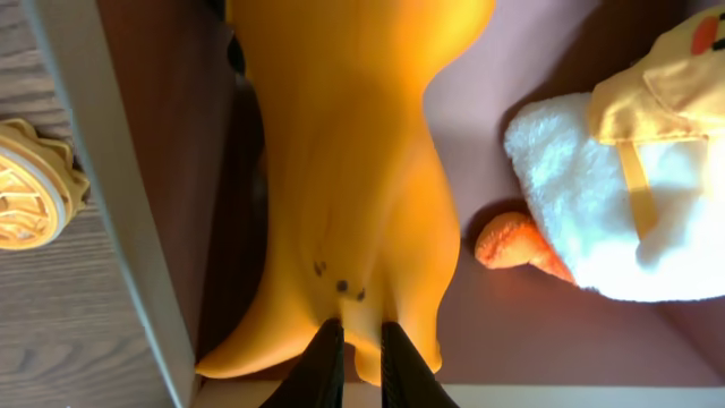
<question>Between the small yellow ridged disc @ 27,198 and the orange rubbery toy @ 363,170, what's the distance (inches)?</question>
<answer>5.6</answer>
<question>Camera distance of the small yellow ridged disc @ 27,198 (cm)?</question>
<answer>14.2</answer>
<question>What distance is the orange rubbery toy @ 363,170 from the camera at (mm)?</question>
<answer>83</answer>
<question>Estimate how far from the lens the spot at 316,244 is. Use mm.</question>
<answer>89</answer>
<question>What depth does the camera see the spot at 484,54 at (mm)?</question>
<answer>136</answer>
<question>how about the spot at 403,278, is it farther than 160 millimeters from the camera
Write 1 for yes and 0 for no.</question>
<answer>0</answer>
